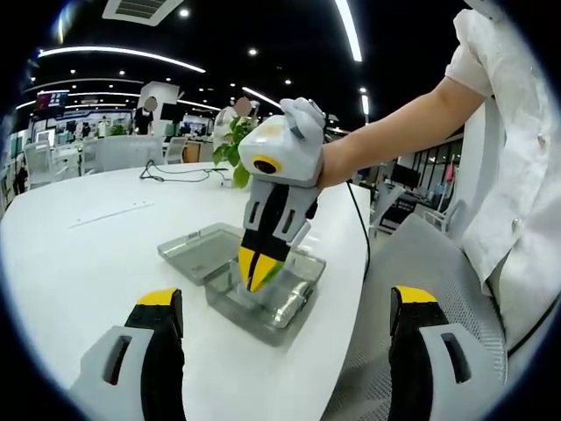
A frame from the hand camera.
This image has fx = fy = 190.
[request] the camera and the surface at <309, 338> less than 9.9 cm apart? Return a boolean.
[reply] False
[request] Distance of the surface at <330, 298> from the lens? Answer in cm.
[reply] 26.5 cm
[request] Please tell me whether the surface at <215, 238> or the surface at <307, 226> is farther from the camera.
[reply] The surface at <215, 238>
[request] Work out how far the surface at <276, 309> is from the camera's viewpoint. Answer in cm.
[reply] 22.8 cm
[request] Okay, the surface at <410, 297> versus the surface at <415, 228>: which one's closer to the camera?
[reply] The surface at <410, 297>
